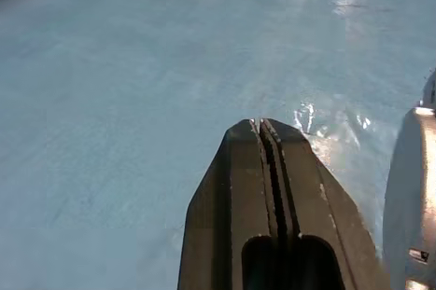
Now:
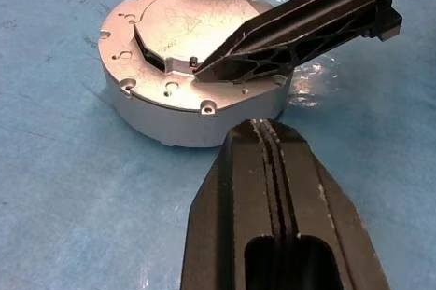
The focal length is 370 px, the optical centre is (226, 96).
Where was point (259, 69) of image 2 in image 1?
out of view
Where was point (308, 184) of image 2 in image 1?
on the gripper
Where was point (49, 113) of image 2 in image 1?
out of view
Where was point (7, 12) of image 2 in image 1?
[180, 195]
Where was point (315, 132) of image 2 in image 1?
out of view
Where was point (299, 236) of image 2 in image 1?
on the gripper
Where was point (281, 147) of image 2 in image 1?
on the gripper
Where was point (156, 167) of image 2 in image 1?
out of view
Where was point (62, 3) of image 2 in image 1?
hidden
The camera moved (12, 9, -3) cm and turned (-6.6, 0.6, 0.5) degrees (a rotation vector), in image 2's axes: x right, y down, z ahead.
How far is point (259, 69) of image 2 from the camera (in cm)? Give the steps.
In image 1: out of view, so can't triangulate
Depth by eye ≈ 15.0 cm
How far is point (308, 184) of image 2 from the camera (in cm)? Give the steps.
In image 1: it moves with the camera, so can't triangulate
Depth by eye ≈ 7.0 cm
